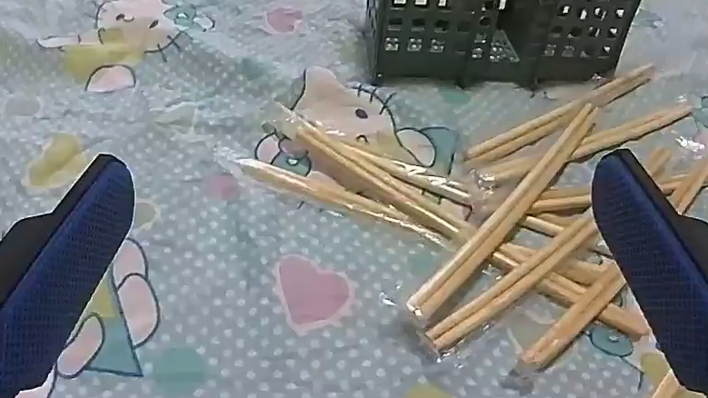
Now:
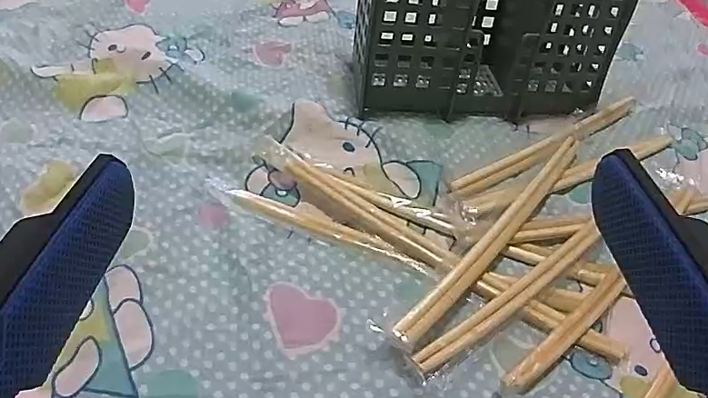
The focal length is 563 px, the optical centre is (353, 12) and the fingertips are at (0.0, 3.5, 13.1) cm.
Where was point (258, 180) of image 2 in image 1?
[268, 149]
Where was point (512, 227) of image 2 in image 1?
[529, 197]
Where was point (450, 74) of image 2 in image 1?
[465, 38]
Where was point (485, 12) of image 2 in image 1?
out of view
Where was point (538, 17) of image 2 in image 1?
out of view
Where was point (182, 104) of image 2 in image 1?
[191, 72]
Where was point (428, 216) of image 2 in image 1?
[444, 185]
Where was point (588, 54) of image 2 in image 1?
[606, 18]
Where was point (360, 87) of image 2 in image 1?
[373, 53]
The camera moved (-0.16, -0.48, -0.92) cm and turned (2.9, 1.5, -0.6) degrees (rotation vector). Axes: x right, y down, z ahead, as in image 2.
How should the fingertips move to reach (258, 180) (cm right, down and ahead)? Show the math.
In image 1: (268, 149)
Lens distortion: small
Without the rotation = (268, 149) rotated by (-2.9, -1.5, 0.6) degrees = (250, 179)
Disparity in x = 250 − 258 = -8 px, too small to triangulate
Depth ≈ 28.1 cm
Right of the camera ≈ -4.9 cm
Down from the camera ≈ 8.8 cm
Offset = (right, down, depth) − fingertips = (-4.9, 8.8, 28.1) − (0.0, 3.5, 13.1) = (-4.9, 5.3, 15.0) cm
If I closed now, would that point be between the fingertips? no
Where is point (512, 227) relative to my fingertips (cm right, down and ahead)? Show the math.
In image 1: (529, 197)
Lens distortion: too large to triangulate
Depth ≈ 25.2 cm
Right of the camera ≈ 7.7 cm
Down from the camera ≈ 10.5 cm
Offset = (right, down, depth) − fingertips = (7.7, 10.5, 25.2) − (0.0, 3.5, 13.1) = (7.7, 7.0, 12.1) cm
If I closed now, would that point be between the fingertips? no
